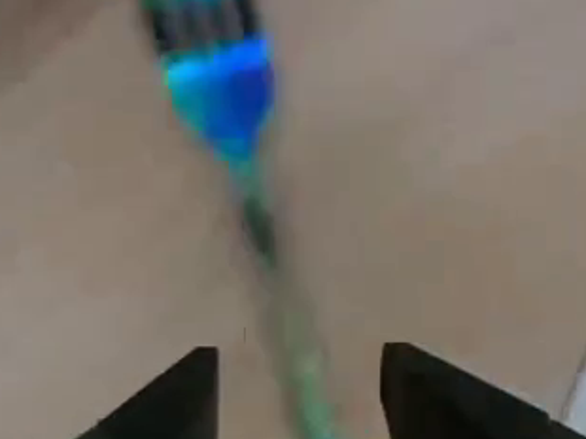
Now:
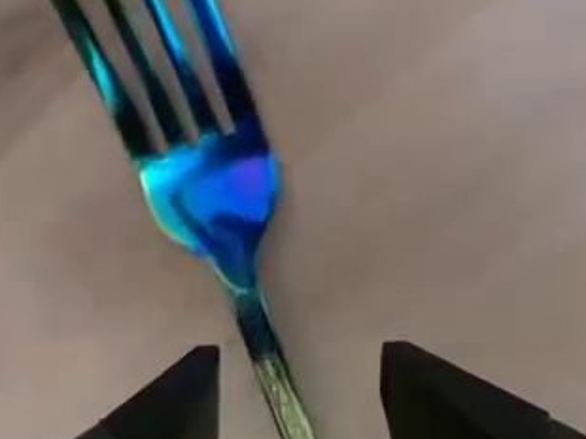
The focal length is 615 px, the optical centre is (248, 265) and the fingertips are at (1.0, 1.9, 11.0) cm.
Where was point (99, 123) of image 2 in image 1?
[136, 24]
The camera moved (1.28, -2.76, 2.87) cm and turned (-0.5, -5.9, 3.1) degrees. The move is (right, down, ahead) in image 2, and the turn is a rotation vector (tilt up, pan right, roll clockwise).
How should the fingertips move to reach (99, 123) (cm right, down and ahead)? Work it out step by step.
Match in image 1: (136, 24)
Lens distortion: small
Without the rotation = (136, 24) rotated by (0.5, 5.9, -3.1) degrees = (187, 26)
Shift in y = 26 - 123 = -97 px
Pixels from centre = 26 - 265 = -239 px
Depth = (focal length * move down - pixels from centre * move ahead) / shift = (615 * (-2.76) - (-239) * 2.87) / (-97) = (-1697.4 - (-685.93)) / (-97) = -1011.47 / (-97) = 10.4 cm
Right of the camera = (x - centre x) * depth / focal length = (99 - 248) * 10.4 / 615 = -2.5 cm
Down from the camera = (y - centre y) * depth / focal length = (123 - 265) * 10.4 / 615 = -2.4 cm
Offset = (right, down, depth) - fingertips = (-2.5, -2.4, 10.4) - (1.0, 1.9, 11.0) = (-3.5, -4.3, -0.6) cm
Would closing now pinch that exact spot? no
